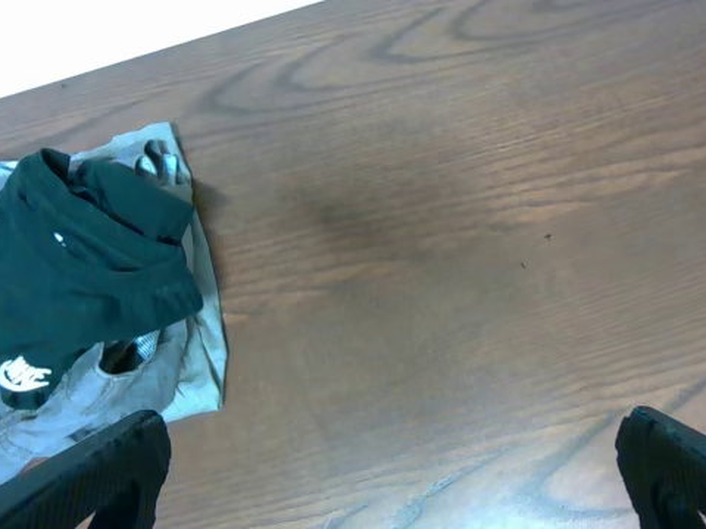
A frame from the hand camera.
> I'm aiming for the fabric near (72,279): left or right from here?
Left.
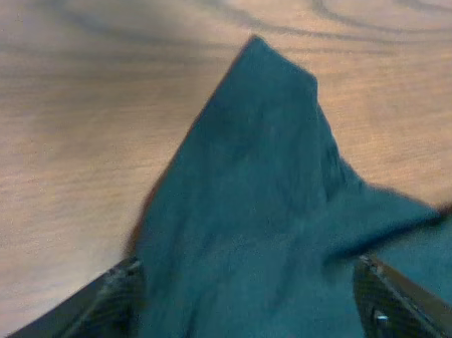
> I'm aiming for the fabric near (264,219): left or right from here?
Right.
